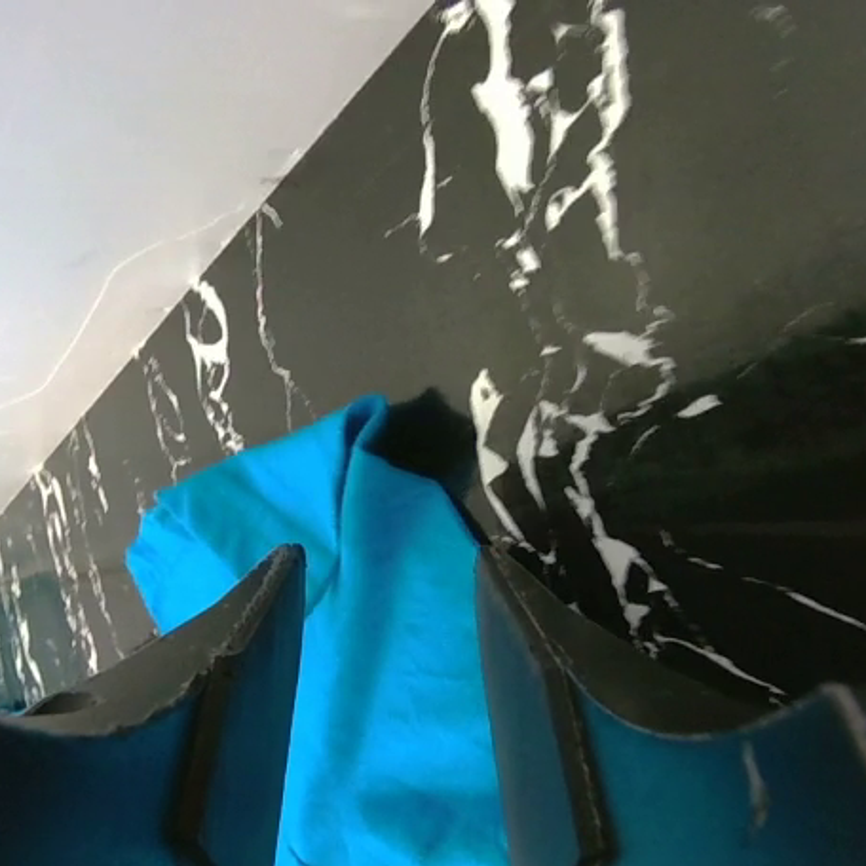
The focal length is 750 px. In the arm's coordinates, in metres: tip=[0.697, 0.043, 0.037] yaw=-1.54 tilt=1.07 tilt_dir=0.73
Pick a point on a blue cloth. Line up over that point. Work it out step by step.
Blue cloth: at (392, 825)
Where the gripper would land: (435, 549)
Error right in the image ≈ -0.013 m
Error up in the image ≈ -0.069 m
Image right, in the arm's axes = (cos(yaw), sin(yaw)) = (cos(-1.54), sin(-1.54)) = (0.031, -1.000)
Image up, in the arm's axes = (-sin(yaw), cos(yaw)) = (1.000, 0.031)
Move = error right * image right + error up * image up = -0.013 * (0.031, -1.000) + (-0.069) * (1.000, 0.031) = (-0.069, 0.011) m
New position = tip + move = (0.697, 0.043) + (-0.069, 0.011) = (0.628, 0.054) m
Distance to move = sqrt((-0.069)^2 + 0.011^2) = 0.070 m
Lined up before the move (within 0.02 m)? 0.070 >= 0.02, so no
